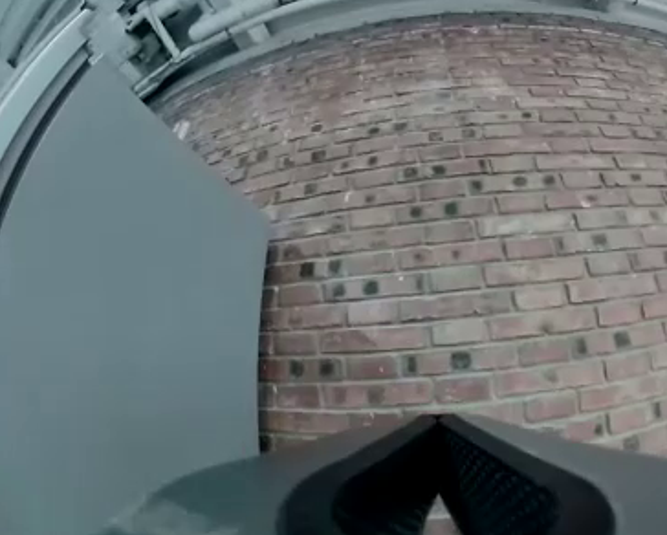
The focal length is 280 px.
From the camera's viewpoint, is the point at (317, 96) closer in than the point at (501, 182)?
Nope
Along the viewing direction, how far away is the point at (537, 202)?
20.1 inches
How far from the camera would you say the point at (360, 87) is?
33.8 inches
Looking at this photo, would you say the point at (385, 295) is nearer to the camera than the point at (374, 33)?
Yep
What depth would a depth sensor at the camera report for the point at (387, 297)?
23.4 inches
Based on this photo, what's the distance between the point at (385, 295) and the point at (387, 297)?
0.2 inches
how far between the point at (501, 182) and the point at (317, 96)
27.9 inches
